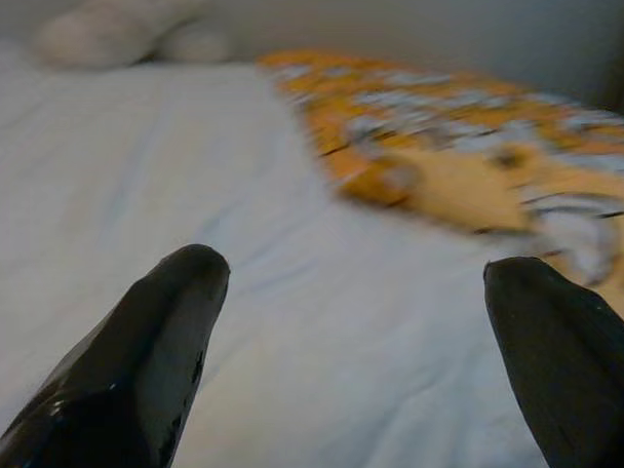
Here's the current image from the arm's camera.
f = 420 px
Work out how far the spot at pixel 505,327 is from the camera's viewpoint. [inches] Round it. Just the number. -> 4
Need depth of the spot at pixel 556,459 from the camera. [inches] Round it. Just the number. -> 3
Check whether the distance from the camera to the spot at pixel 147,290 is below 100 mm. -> yes
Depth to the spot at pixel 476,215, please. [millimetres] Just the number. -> 448
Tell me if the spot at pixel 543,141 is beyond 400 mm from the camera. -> yes
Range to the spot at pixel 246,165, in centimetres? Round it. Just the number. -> 56
